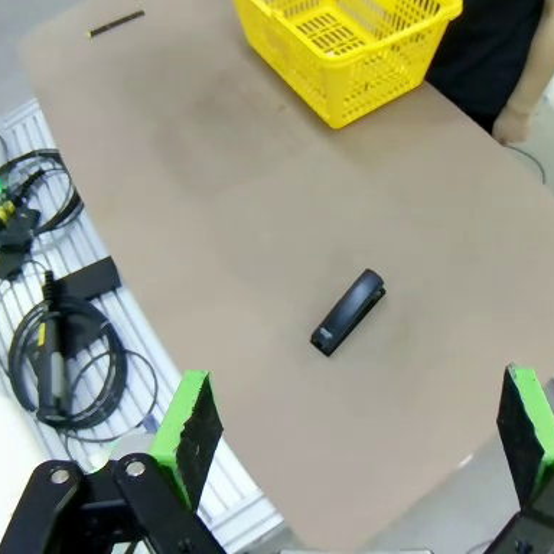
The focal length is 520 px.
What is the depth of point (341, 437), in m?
0.598
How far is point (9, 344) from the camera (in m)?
0.769
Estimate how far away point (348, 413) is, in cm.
61.4
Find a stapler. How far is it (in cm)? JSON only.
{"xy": [349, 313], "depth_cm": 62.8}
